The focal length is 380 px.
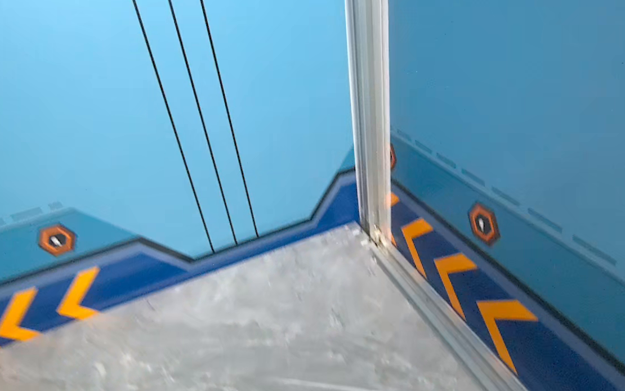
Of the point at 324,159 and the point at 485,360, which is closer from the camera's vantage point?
the point at 485,360

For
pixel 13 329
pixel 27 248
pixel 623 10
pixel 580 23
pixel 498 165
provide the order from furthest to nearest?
pixel 13 329, pixel 27 248, pixel 498 165, pixel 580 23, pixel 623 10

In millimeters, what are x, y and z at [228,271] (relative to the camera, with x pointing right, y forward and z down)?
(-128, 565, 107)

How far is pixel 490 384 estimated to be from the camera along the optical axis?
0.390 meters

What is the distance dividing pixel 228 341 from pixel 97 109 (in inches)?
12.08

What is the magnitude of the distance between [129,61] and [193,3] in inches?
3.83

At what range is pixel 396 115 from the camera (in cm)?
52.5

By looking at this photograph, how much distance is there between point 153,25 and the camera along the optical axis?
0.434 metres

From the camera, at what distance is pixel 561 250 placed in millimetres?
334

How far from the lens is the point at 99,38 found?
0.420 metres

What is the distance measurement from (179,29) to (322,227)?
35.0cm

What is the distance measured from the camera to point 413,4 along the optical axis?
0.432m

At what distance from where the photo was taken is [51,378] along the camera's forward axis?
0.443 meters

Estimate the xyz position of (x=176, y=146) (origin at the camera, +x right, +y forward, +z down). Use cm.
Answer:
(-18.3, 50.1, -6.1)

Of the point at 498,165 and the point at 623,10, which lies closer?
the point at 623,10

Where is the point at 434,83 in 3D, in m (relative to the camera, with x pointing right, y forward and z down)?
(0.135, 0.435, -0.117)

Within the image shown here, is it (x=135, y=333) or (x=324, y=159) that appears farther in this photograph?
(x=324, y=159)

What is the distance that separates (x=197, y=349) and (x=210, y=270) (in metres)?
0.154

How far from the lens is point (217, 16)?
1.497 feet

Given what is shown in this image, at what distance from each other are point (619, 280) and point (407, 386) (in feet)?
0.670

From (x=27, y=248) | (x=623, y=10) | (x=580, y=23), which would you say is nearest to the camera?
(x=623, y=10)

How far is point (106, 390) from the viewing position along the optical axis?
42.1cm

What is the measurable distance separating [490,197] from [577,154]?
0.348ft
